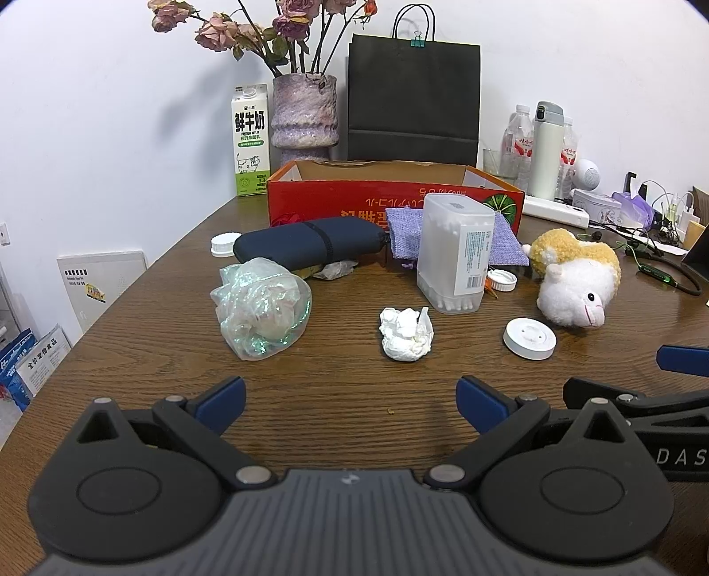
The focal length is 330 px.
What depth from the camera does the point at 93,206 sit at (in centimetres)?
73.9

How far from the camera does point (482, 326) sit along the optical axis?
9.51 inches

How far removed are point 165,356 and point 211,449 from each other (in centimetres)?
17.2

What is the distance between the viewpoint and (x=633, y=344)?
21.2cm

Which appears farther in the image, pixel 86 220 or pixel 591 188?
pixel 86 220

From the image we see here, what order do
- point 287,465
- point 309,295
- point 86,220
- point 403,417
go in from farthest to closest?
point 86,220 → point 309,295 → point 403,417 → point 287,465

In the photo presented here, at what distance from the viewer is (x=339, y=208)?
38.6 cm

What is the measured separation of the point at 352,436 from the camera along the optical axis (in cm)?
15.9

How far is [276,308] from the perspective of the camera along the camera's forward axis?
200mm

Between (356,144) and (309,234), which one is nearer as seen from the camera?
(309,234)

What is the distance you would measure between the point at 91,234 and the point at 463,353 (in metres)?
1.072

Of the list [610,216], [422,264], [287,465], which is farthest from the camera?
[610,216]

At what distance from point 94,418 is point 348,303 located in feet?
0.713

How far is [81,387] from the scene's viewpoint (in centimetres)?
17.0

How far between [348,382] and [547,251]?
23.8cm

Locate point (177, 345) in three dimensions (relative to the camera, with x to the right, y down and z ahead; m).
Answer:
(-0.127, 0.036, 0.218)

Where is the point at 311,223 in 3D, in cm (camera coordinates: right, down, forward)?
(-3.8, -7.2, 31.4)

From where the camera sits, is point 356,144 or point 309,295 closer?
point 309,295

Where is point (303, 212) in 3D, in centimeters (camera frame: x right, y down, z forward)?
(-5.7, -10.2, 38.8)

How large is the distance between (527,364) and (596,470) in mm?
168

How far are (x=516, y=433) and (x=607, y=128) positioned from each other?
98.7 centimetres

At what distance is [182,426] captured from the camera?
0.245 ft

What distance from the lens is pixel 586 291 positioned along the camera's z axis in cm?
21.4
